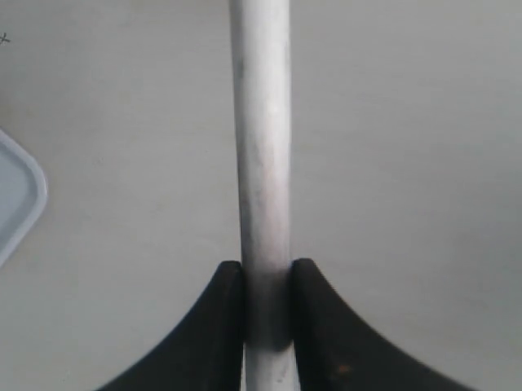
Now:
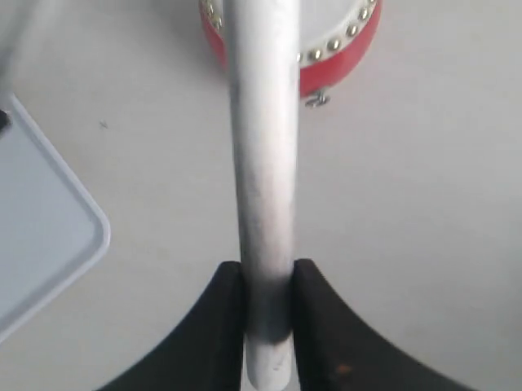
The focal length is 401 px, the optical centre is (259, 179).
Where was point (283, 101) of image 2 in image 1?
moved
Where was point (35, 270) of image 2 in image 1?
out of view
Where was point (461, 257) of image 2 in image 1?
[519, 137]
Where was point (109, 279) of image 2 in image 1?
[63, 240]
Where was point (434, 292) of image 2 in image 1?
[484, 191]
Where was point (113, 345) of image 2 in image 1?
[88, 315]
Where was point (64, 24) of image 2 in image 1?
out of view
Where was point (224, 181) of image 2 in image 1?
[181, 88]
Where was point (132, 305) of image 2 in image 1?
[99, 267]
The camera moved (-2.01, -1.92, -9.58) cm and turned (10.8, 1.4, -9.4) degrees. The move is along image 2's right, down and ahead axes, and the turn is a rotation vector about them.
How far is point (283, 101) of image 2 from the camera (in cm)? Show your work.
Same point in image 1: it moved, so can't triangulate
Depth by eye ≈ 8.5 cm
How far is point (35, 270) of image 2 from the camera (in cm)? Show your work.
Same point in image 1: out of view, so can't triangulate
Depth by eye ≈ 38.3 cm
